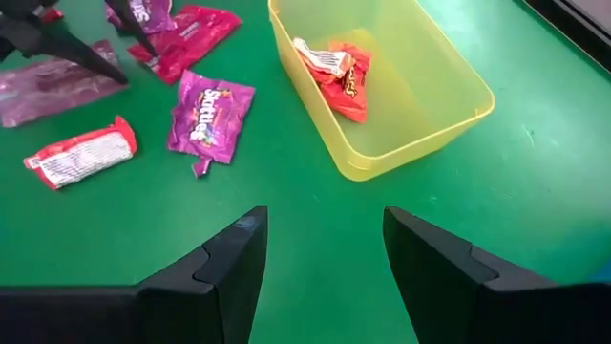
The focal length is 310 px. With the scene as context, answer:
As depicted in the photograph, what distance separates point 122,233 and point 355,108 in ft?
0.742

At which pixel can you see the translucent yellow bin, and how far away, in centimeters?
(383, 81), 31.8 centimeters

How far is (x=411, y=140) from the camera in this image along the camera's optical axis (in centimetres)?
29.1

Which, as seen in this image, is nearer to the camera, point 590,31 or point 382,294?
point 382,294

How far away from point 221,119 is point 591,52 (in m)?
0.410

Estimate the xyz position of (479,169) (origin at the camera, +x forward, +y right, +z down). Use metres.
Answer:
(0.284, 0.161, -0.001)

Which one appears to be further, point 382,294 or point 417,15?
point 417,15

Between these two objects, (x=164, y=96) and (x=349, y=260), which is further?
(x=164, y=96)

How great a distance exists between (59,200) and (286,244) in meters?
0.194

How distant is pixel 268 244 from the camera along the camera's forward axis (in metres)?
0.250

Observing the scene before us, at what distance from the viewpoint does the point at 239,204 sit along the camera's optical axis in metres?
0.261

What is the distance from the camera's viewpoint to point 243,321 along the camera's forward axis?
0.249 feet

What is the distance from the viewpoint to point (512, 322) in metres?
0.053

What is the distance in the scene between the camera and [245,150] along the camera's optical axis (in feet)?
0.924

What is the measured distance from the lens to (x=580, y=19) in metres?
0.347

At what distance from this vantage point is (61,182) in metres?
0.253

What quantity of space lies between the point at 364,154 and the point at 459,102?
9.2 centimetres

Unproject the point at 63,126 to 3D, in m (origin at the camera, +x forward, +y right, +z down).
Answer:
(0.285, -0.223, -0.041)
